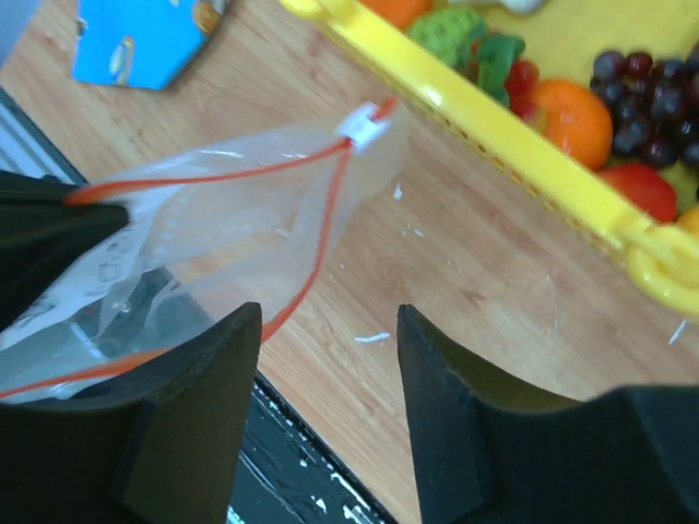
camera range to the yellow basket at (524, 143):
14.7 cm
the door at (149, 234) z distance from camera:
no door in this image
